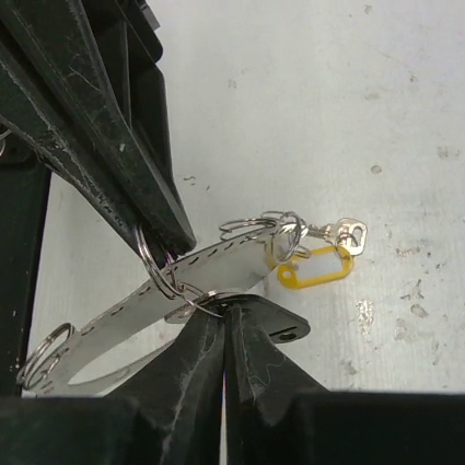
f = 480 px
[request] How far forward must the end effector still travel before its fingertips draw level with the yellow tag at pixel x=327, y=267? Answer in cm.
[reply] approx. 11.5 cm
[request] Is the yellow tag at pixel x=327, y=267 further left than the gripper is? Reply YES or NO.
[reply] NO
